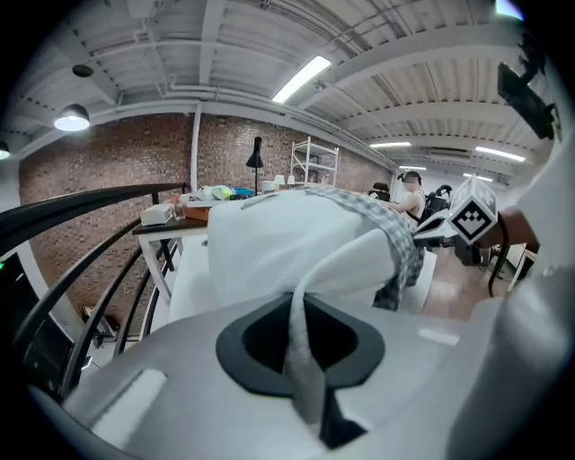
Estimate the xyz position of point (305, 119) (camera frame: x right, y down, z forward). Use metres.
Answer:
(0.346, -2.566, 2.752)

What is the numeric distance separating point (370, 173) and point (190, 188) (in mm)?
6070

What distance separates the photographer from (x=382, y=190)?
9.080 ft

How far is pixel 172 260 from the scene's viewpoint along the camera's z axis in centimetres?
122.6

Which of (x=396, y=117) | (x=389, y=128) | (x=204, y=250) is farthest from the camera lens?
(x=389, y=128)

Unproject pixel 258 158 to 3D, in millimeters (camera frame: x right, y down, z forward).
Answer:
(-229, -476, 871)

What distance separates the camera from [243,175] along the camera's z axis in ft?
8.924

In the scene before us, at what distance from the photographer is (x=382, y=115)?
7.275ft

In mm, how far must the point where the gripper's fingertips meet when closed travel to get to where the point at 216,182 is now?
2968

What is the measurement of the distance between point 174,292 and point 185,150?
2.984 meters

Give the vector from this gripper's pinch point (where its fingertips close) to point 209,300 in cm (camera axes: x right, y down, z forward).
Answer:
(-15.3, 7.7, 9.4)

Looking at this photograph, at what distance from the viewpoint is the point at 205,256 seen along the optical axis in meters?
0.341

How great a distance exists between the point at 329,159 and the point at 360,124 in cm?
130.4

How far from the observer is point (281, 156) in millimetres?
3018

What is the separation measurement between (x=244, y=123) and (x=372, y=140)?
4.205m

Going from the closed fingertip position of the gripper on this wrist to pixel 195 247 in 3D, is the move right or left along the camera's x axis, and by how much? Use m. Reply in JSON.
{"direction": "left", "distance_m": 0.313}

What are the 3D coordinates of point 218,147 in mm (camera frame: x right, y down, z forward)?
(-1443, -1583, 2300)

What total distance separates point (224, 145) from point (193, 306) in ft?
9.972

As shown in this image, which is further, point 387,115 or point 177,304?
point 387,115

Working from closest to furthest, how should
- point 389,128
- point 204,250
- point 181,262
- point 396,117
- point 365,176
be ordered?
point 181,262 < point 204,250 < point 396,117 < point 389,128 < point 365,176

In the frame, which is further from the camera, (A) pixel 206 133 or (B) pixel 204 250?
(A) pixel 206 133

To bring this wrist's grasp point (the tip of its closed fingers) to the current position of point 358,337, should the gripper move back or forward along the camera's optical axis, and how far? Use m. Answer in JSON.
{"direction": "back", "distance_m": 0.054}

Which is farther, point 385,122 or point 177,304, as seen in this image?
point 385,122

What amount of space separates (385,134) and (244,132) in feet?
13.732

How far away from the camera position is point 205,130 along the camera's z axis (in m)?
2.060

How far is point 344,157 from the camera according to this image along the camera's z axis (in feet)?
13.194

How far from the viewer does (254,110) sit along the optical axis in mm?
2353
